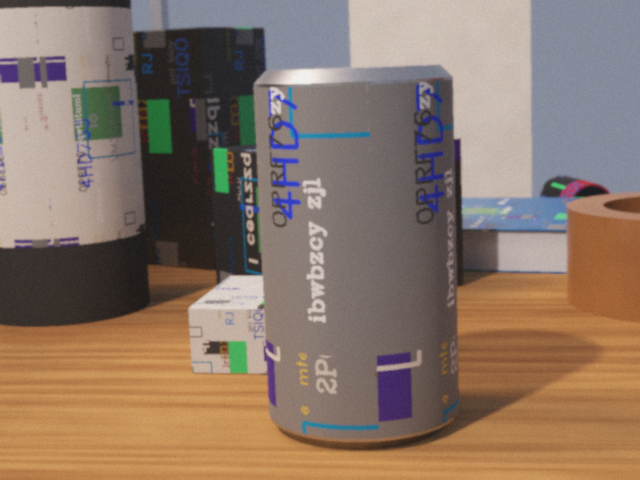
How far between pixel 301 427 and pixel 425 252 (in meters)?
0.070

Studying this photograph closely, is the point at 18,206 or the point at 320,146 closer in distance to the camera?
the point at 320,146

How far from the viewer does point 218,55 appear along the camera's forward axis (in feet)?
2.181

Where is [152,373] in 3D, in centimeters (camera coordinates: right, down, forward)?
(-6.9, 5.5, 45.2)

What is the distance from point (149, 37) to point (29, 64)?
160 mm

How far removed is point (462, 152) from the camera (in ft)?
5.497

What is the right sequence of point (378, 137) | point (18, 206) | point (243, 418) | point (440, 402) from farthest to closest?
1. point (18, 206)
2. point (243, 418)
3. point (440, 402)
4. point (378, 137)

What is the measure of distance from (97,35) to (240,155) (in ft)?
0.298

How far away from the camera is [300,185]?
34.1 cm

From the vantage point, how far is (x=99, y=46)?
21.05 inches

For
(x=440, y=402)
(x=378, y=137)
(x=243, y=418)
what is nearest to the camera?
(x=378, y=137)

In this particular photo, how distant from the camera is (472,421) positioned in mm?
377

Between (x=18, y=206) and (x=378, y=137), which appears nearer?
(x=378, y=137)

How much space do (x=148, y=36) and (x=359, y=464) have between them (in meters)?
0.403

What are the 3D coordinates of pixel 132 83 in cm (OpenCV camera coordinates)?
(-9.6, -8.0, 56.2)

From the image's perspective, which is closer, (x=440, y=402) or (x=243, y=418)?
(x=440, y=402)

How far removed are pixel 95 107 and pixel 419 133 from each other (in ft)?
0.801

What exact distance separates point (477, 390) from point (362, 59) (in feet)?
4.278

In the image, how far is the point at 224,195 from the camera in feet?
1.866

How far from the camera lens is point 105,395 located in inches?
16.69

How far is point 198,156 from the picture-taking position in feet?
2.185

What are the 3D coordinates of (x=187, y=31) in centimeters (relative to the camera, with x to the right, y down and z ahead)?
(-7.9, -12.5, 65.6)

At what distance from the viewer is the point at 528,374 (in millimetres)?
430
